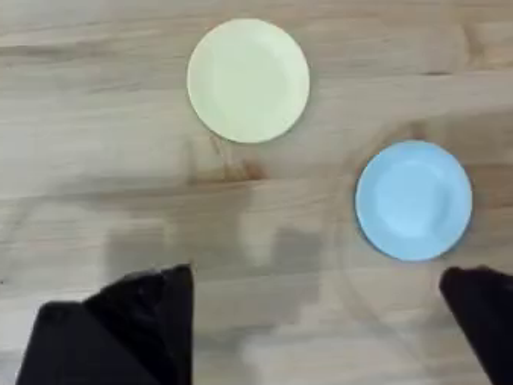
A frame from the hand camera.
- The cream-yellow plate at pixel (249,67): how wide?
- 11cm
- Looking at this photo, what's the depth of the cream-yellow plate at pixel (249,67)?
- 51cm
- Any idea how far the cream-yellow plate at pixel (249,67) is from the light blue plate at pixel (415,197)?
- 20cm
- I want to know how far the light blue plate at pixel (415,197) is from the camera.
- 53cm
